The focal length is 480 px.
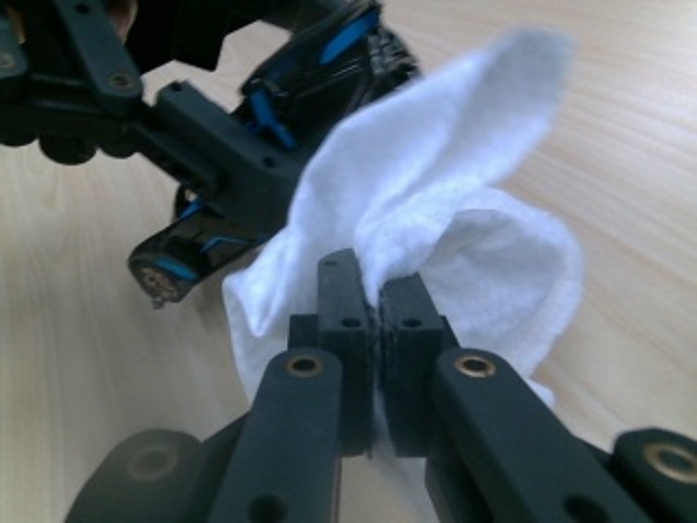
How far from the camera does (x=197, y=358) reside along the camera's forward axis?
200 millimetres

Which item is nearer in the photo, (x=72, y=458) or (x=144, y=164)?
(x=72, y=458)

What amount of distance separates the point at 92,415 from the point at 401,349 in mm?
174

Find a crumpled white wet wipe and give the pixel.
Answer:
(454, 223)

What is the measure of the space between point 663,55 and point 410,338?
0.976ft

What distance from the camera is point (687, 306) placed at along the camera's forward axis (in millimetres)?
171

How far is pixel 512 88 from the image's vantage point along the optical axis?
10.7 cm

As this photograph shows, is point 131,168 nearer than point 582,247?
No

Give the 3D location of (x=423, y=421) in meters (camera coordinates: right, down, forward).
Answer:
(0.012, 0.025, 0.075)

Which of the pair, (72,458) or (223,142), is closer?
(223,142)

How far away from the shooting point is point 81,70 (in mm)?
101

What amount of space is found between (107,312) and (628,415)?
22.5cm

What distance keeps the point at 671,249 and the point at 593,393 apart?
7.2 cm

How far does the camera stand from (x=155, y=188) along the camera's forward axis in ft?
1.000

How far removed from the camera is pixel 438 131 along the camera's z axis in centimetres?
10.3

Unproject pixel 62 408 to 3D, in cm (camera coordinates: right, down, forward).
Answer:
(-12.4, 6.4, 19.7)

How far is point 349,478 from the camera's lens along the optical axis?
0.501 ft

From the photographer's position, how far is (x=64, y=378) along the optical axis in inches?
8.21
